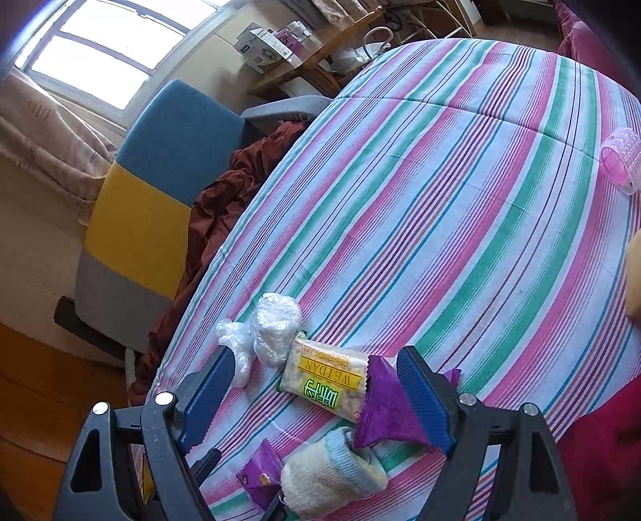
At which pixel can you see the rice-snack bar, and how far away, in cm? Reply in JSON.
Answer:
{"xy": [327, 381], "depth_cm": 16.9}

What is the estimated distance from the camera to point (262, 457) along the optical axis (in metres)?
0.185

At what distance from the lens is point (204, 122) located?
2.205 feet

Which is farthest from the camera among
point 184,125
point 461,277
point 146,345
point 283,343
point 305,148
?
point 146,345

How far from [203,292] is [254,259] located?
0.462 ft

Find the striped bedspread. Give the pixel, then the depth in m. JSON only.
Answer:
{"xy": [461, 209], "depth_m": 0.166}

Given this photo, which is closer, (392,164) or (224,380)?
(224,380)

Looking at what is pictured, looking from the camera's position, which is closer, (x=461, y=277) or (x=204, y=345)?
(x=461, y=277)

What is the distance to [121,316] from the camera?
843 millimetres

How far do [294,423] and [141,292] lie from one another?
0.956 metres

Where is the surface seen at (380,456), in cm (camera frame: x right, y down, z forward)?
(4.7, 12.8, 14.1)

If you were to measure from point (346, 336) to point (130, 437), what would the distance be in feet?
0.563

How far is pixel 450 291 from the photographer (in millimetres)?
155

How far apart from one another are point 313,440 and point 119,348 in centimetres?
129.8

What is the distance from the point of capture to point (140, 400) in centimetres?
54.2

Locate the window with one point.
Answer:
(108,56)

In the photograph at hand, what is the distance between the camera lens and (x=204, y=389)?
8.1 centimetres

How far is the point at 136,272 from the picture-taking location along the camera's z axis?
2.615ft

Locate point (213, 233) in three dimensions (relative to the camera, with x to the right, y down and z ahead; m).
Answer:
(-0.226, -0.106, 0.510)

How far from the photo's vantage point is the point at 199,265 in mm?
487
